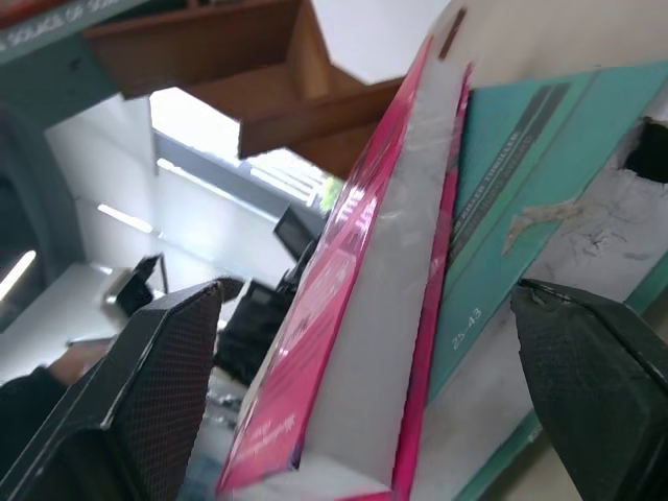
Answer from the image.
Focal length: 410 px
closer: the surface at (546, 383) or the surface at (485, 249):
surface at (546, 383)
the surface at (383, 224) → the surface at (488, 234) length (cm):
3.2
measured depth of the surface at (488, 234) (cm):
12.4
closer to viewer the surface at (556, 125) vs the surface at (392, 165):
surface at (556, 125)
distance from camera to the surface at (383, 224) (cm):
12.9
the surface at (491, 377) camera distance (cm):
11.0
